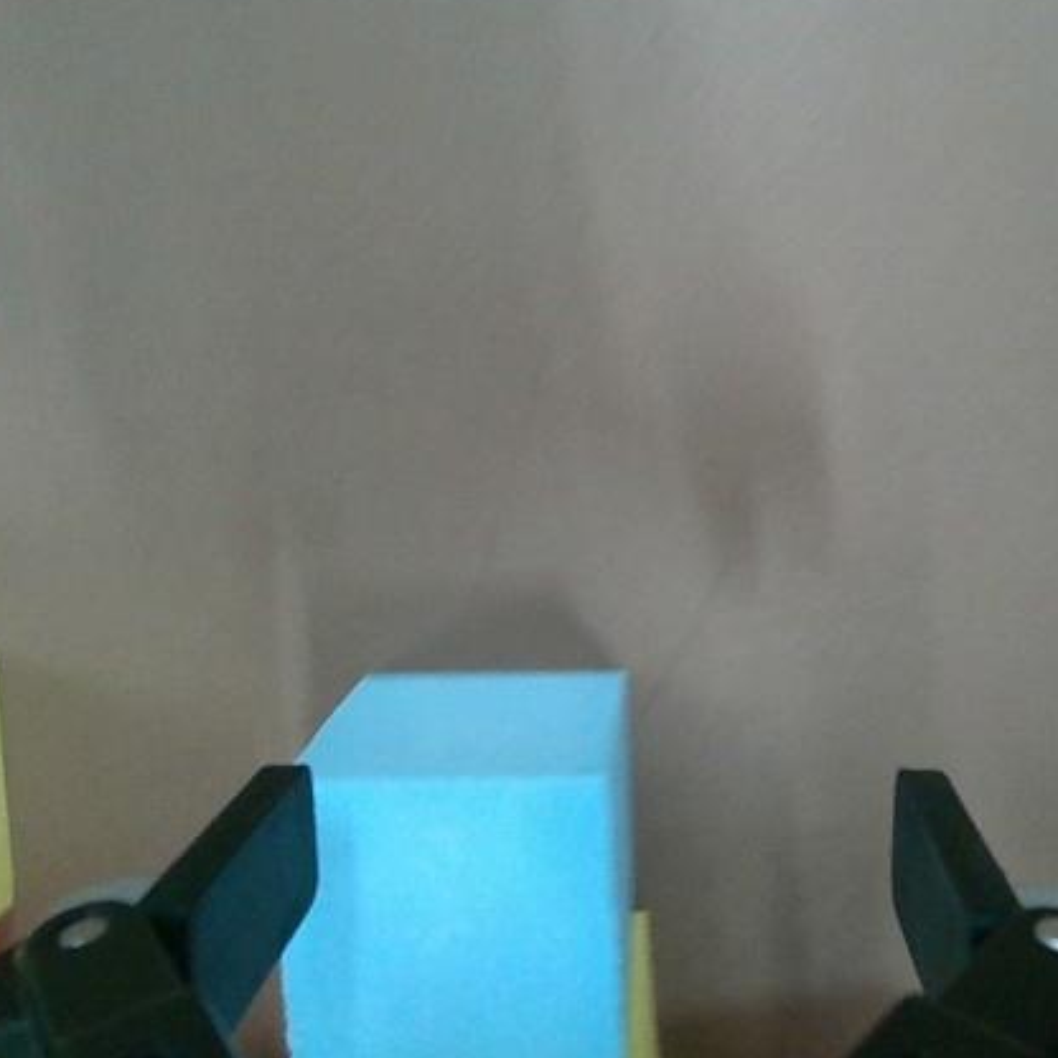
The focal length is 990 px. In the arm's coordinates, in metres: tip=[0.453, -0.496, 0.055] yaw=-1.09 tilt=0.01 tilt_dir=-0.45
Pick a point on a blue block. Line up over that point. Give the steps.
Blue block: at (469, 919)
Going straight down, the gripper lands at: (604, 833)
Gap right in the picture: about -0.022 m
Gap up in the picture: about -0.012 m
Picture right, in the arm's axes = (cos(yaw), sin(yaw)) = (cos(-1.09), sin(-1.09)) = (0.462, -0.887)
Picture up, in the arm's axes = (-sin(yaw), cos(yaw)) = (0.887, 0.462)
Move = gap right * picture right + gap up * picture up = -0.022 * (0.462, -0.887) + (-0.012) * (0.887, 0.462) = (-0.021, 0.014) m
New position = tip + move = (0.453, -0.496) + (-0.021, 0.014) = (0.432, -0.482) m
Length of the move = sqrt((-0.021)^2 + 0.014^2) = 0.025 m
Lined up before moving (within 0.02 m)? 0.025 >= 0.02, so no
